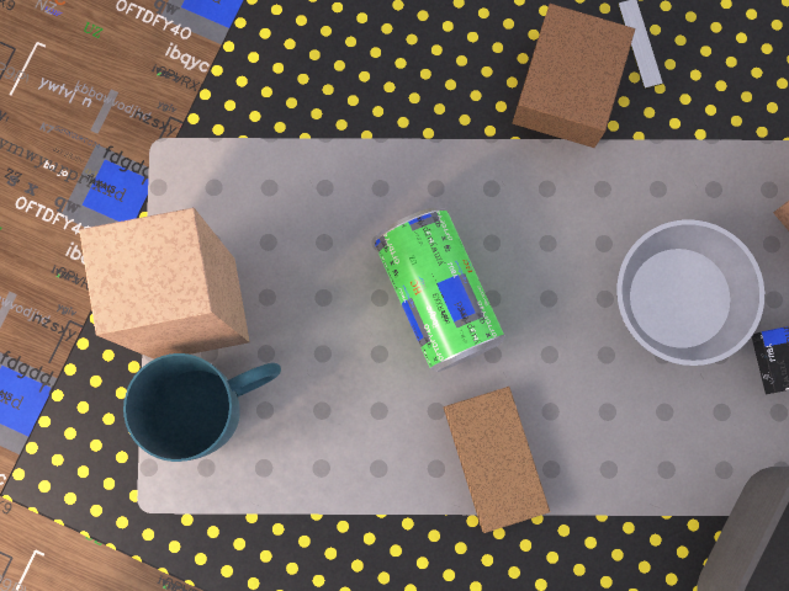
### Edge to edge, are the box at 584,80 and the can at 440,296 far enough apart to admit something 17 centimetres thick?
no

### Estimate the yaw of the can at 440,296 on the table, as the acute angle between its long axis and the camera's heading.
about 24°

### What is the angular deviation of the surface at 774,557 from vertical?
about 90°

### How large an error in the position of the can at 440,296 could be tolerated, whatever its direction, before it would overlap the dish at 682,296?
about 10 centimetres

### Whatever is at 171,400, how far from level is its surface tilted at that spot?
about 0°

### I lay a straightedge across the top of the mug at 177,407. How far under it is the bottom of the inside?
about 8 centimetres

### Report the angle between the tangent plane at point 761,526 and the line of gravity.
about 1°

